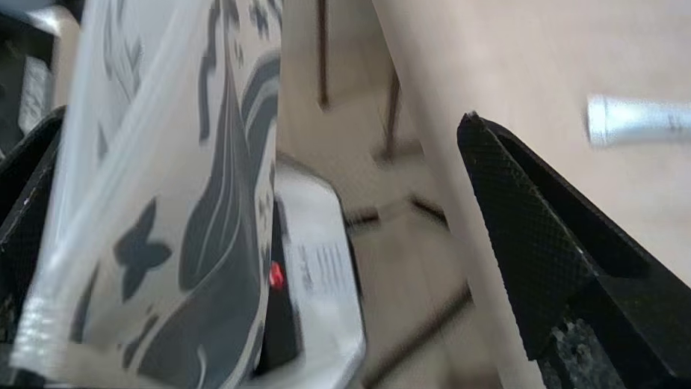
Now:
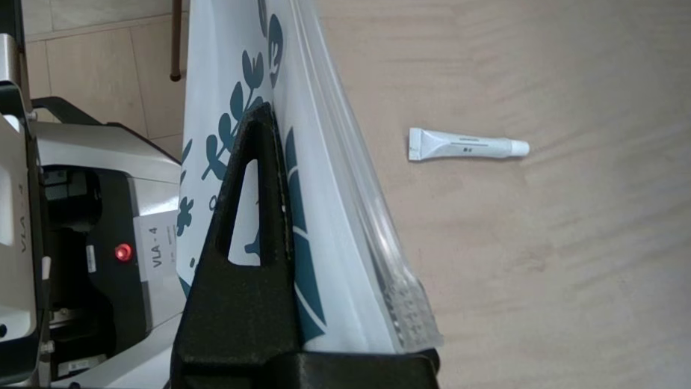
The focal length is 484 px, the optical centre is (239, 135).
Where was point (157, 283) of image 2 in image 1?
[308, 306]
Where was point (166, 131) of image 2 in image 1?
[315, 157]
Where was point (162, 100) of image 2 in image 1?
[310, 127]
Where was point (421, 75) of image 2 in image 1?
[603, 45]
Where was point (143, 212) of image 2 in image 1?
[291, 234]
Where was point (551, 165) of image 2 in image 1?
out of view
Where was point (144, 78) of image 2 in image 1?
[292, 106]
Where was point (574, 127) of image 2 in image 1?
out of view
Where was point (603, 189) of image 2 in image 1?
out of view
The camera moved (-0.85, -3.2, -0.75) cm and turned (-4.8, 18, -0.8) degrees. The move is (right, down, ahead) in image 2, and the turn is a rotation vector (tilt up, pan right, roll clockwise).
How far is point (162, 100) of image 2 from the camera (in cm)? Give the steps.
Match in image 1: (310, 127)
Lens distortion: small
Without the rotation = (310, 127) rotated by (4.8, -18, 0.8) degrees = (157, 86)
Disparity in y = 86 - 100 = -14 px
Pixels from centre = 86 - 135 = -49 px
Depth = (focal length * move down - pixels from centre * move ahead) / disparity = (484 * (-3.2) - (-49) * (-0.75)) / (-14) = (-1548.8 - 36.75) / (-14) = -1585.55 / (-14) = 113.3 cm
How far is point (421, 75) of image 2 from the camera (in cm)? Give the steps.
Match in image 1: (603, 45)
Lens distortion: small
Without the rotation = (603, 45) rotated by (4.8, -18, 0.8) degrees = (410, 23)
Disparity in y = 23 - 75 = -52 px
Pixels from centre = 23 - 135 = -112 px
Depth = (focal length * move down - pixels from centre * move ahead) / disparity = (484 * (-3.2) - (-112) * (-0.75)) / (-52) = (-1548.8 - 84) / (-52) = -1632.8 / (-52) = 31.4 cm
